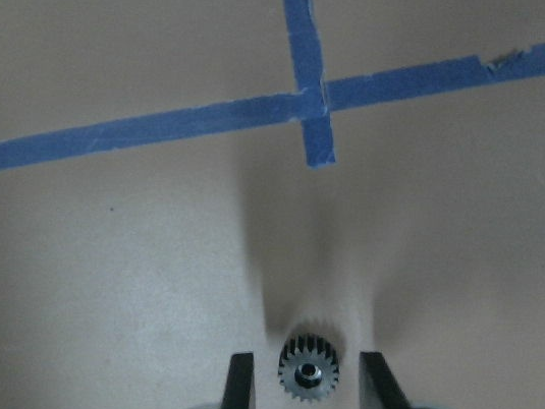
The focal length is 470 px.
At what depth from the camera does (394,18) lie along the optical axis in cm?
15.3

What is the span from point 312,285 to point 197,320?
0.045 meters

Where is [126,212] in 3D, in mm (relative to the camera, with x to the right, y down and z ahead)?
(-53, 3, 171)

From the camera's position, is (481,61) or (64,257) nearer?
(481,61)

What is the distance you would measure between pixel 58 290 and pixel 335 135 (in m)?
0.118

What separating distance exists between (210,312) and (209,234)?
0.099 feet

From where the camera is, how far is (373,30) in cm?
15.4

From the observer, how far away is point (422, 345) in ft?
0.566

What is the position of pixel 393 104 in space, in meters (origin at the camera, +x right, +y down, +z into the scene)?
(0.040, -0.033, 0.158)

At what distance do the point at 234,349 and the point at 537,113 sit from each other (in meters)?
0.134

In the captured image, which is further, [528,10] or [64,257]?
[64,257]

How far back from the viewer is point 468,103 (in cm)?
15.6

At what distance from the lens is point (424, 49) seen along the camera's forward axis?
0.507ft

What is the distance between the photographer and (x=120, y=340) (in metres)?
0.180

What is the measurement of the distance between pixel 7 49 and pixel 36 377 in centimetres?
12.5

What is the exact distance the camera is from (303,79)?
15.9 cm

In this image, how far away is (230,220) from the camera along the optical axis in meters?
0.169

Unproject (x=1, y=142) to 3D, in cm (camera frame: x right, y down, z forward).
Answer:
(-9.7, -2.2, 17.0)

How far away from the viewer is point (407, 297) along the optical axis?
170mm

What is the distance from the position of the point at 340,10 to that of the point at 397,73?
2.8cm
